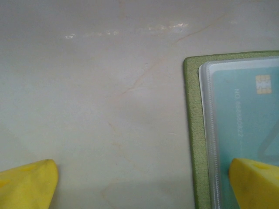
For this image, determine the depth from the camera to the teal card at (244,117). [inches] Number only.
3.9
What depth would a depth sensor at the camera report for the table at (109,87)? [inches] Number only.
3.9
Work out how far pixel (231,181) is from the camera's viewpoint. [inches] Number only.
3.6
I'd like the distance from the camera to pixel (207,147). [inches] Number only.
3.9
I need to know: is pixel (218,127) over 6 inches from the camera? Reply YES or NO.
NO
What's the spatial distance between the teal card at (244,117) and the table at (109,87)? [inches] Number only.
3.2
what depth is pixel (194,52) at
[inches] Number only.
4.1
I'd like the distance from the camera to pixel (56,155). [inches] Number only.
3.8
